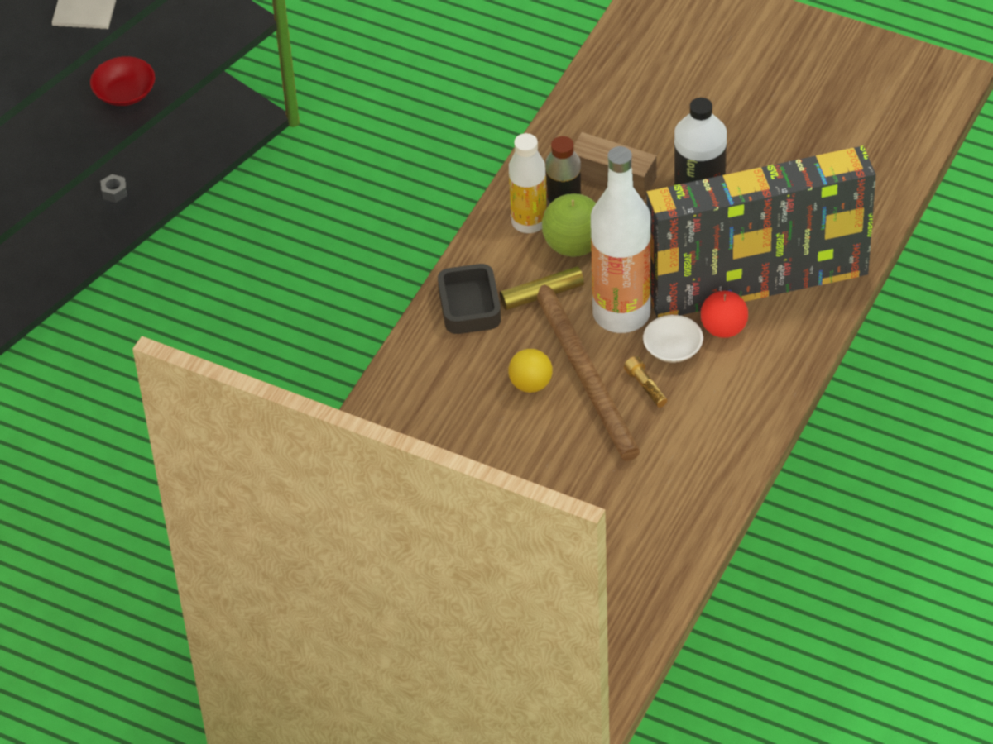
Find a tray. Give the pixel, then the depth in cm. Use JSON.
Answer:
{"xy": [469, 298], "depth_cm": 440.7}

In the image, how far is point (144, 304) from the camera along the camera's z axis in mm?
5232

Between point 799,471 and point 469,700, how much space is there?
1202mm

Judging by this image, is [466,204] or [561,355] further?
[466,204]

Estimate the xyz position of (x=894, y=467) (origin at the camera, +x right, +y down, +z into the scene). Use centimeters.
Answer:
(59.6, 14.3, 497.5)

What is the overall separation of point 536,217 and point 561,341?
0.689ft

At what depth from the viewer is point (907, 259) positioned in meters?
5.235

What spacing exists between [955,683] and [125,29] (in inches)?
61.48

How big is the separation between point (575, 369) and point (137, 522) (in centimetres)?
94.0

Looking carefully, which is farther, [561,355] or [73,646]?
[73,646]

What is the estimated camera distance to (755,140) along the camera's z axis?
4.574 metres

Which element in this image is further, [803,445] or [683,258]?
[803,445]

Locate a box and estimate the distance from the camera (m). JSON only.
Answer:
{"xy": [761, 231], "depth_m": 4.289}

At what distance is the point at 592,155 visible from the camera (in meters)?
4.505

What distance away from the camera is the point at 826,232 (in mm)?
4324

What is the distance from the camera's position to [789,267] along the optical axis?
171.61 inches

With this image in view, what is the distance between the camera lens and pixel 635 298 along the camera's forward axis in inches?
169.92

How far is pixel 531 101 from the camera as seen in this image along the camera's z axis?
5.482 metres

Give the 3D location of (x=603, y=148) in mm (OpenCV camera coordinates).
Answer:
(145, -303, 4512)
